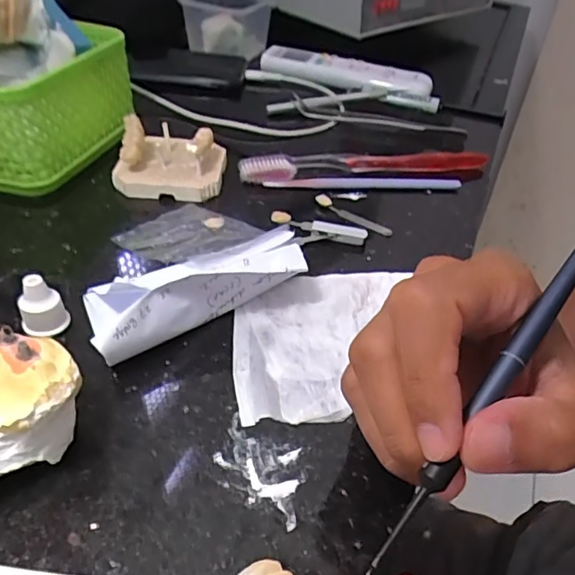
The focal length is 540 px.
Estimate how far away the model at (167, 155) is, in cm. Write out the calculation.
Edge pixels: (114, 166), (226, 165)
True size parallel to the image plane ≈ 7.3 cm
Size in the image = √((226 - 114)² + (166 - 165)²) = 112 px
Distance = focal length · true size / size in the image = 540 · 7.3 / 112 = 35.2 cm
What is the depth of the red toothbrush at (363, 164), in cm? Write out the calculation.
Edge pixels: (237, 169), (488, 158)
True size parallel to the image plane ≈ 18.4 cm
Size in the image = √((488 - 237)² + (169 - 158)²) = 251 px
Distance = focal length · true size / size in the image = 540 · 18.4 / 251 = 39.6 cm
